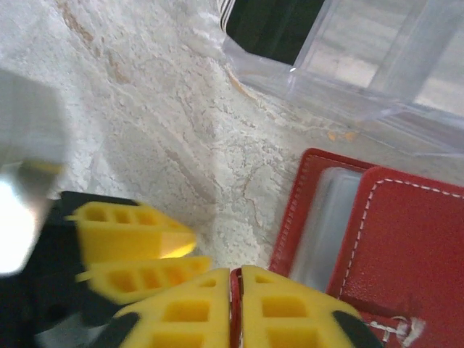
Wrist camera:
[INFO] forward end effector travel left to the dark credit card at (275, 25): 94 millimetres.
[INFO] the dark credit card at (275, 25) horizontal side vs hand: Right.
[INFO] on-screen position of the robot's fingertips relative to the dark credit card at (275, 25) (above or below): Below.
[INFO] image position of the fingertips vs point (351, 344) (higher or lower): Higher.
